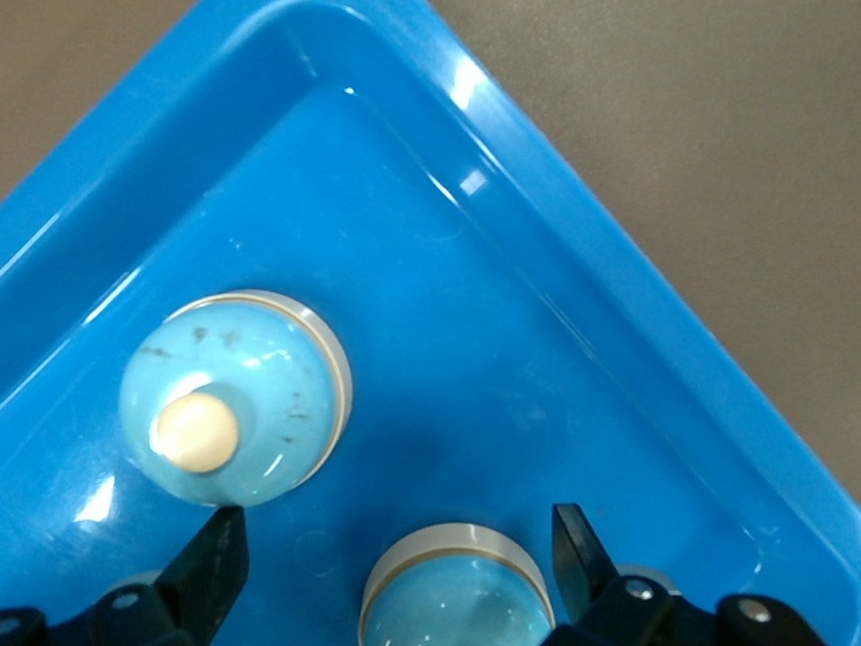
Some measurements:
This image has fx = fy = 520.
Lining up with the glossy blue dome-shaped bell @ (x=237, y=396) — what's the left/right and up/down move for the gripper? [centimeters] left by 3.9 cm; up by 4.6 cm
